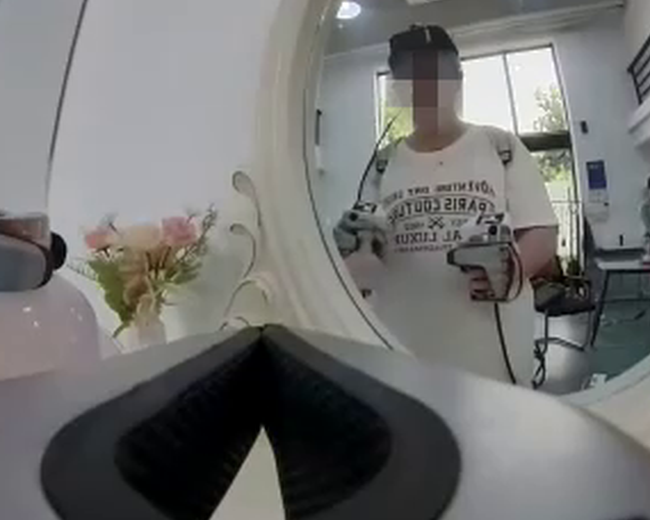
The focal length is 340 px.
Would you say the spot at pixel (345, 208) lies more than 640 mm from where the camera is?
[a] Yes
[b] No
b
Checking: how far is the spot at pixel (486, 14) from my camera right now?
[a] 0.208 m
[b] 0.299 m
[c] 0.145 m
b
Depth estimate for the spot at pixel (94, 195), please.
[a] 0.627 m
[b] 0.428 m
a
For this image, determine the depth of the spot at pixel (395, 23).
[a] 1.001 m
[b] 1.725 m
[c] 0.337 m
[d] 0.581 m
c
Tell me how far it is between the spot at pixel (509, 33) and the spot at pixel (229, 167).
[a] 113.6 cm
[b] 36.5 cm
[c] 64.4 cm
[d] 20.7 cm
b
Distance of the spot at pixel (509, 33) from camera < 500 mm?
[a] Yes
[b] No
a
